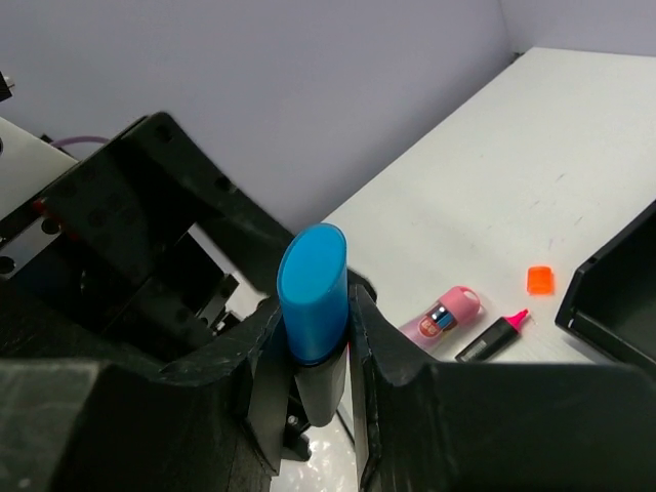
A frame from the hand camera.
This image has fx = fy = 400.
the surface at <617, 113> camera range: 0.582 m
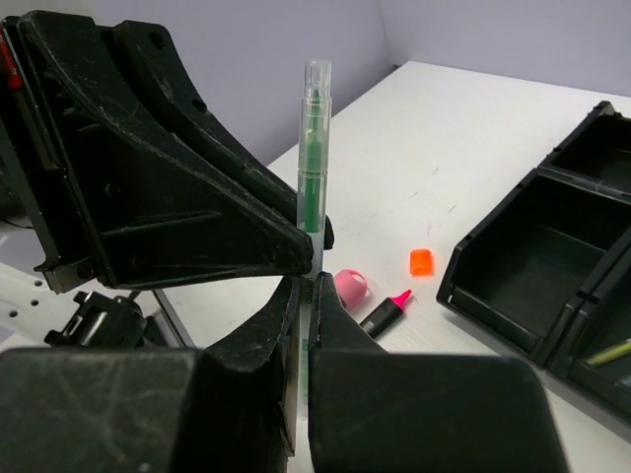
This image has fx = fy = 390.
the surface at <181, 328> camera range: 0.550 m
